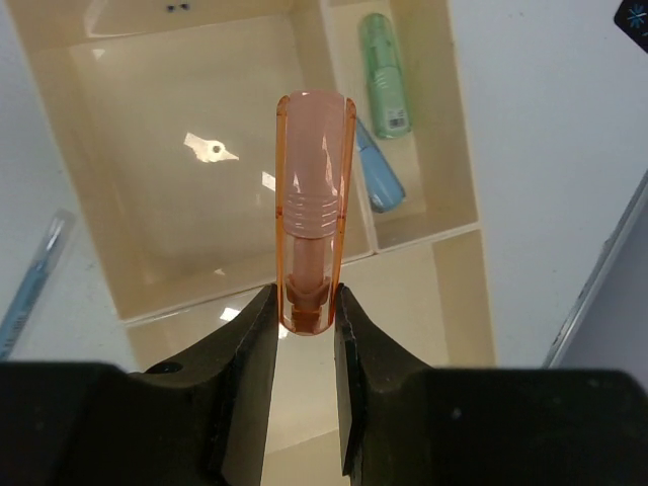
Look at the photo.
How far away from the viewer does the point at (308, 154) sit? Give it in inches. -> 5.1 in.
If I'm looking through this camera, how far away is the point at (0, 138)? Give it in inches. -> 9.5 in.
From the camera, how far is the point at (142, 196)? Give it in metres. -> 0.265 m.
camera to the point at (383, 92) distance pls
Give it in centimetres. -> 28.0 cm.
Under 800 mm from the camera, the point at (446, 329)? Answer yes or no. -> Yes.
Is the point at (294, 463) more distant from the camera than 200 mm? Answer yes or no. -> Yes.
